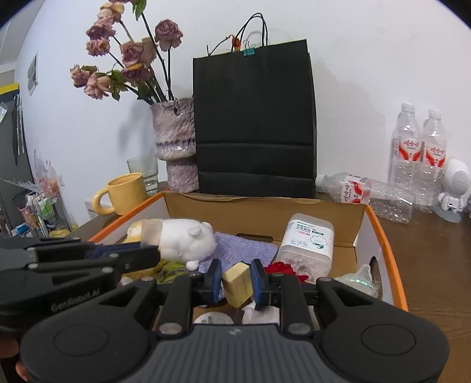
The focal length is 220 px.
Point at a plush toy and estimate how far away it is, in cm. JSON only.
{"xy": [187, 241], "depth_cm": 23.3}
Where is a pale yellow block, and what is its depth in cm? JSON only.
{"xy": [236, 280], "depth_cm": 13.0}
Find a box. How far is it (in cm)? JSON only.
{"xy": [360, 241], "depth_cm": 26.1}
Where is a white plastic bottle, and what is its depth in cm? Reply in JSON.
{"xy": [406, 143], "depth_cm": 32.4}
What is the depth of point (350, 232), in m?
0.28
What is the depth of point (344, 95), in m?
0.39
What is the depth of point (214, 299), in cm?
9.0
